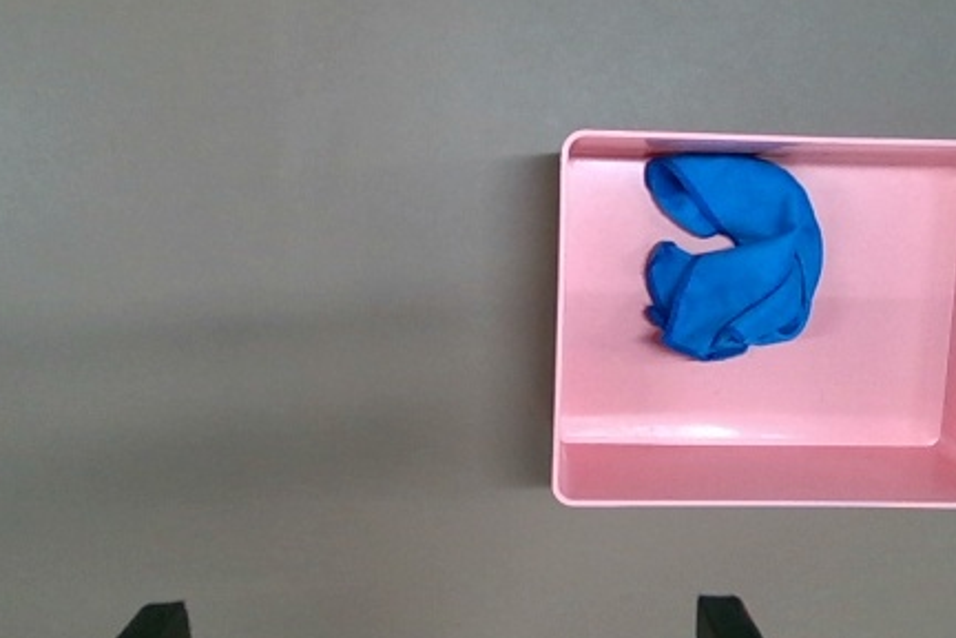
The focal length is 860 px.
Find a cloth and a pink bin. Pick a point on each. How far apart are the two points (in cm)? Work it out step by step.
Cloth: pixel (740, 297), depth ≈ 60.7 cm
Pink bin: pixel (906, 397), depth ≈ 66.6 cm
Difference in the image plane ≈ 16.6 cm
Depth difference = 66.6 - 60.7 = 5.9 cm
Total distance = sqrt(difference in the image plane^2 + depth difference^2) = sqrt(16.6^2 + 5.9^2) = 17.6 cm
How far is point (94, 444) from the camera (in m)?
0.66
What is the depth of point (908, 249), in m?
0.65
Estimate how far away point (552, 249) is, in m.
0.64
